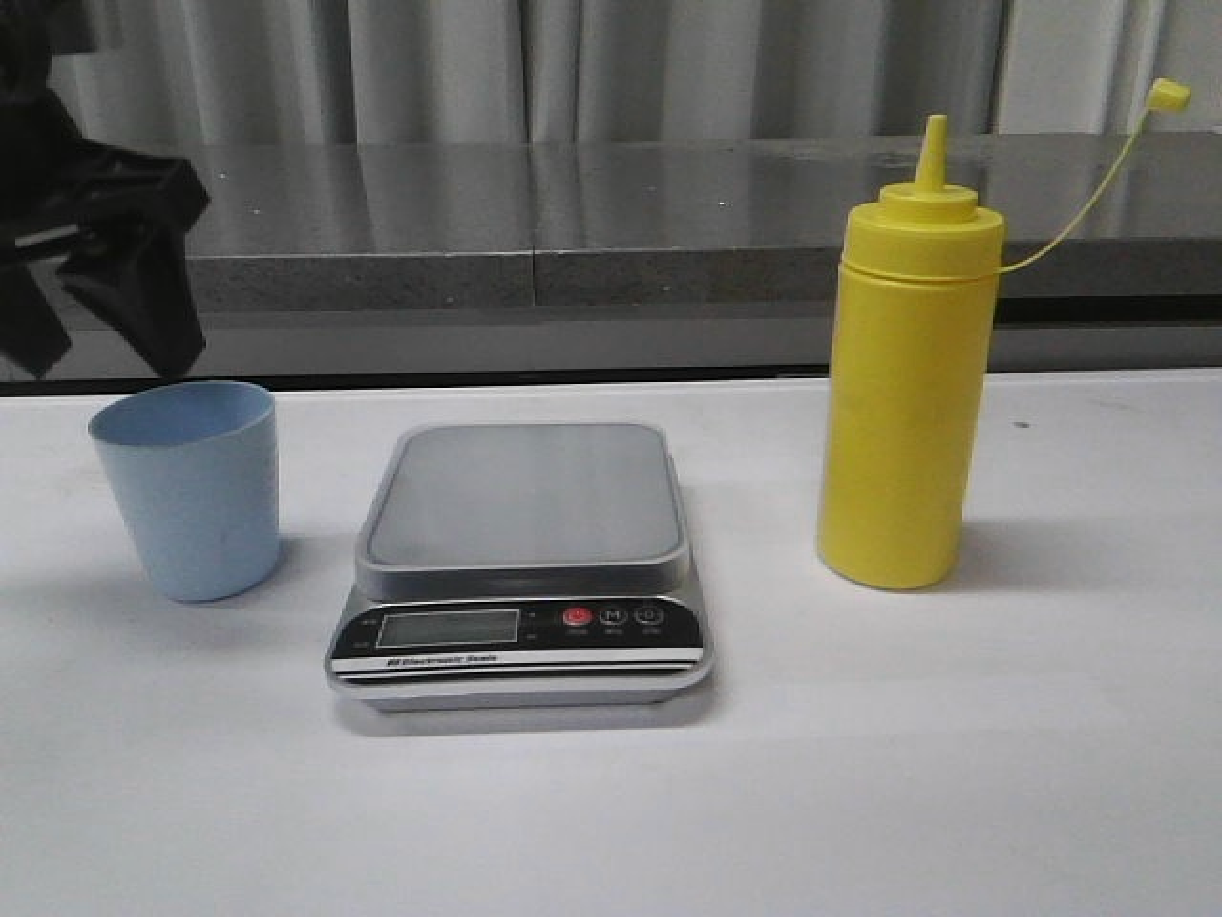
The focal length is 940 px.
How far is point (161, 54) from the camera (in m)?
1.241
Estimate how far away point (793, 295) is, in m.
0.639
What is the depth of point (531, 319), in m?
0.664
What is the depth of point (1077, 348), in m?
0.676
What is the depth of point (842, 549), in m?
0.427
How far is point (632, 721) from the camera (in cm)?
35.2
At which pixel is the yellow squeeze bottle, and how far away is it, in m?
(923, 264), 0.369 m
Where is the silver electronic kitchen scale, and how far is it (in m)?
(497, 556), 0.393 m
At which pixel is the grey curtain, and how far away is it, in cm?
(241, 71), 120.2 cm
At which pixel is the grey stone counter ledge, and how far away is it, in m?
(1085, 220), 1.220 m
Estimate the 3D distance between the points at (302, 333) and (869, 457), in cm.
42.6
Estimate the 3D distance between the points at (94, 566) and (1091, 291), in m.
0.628
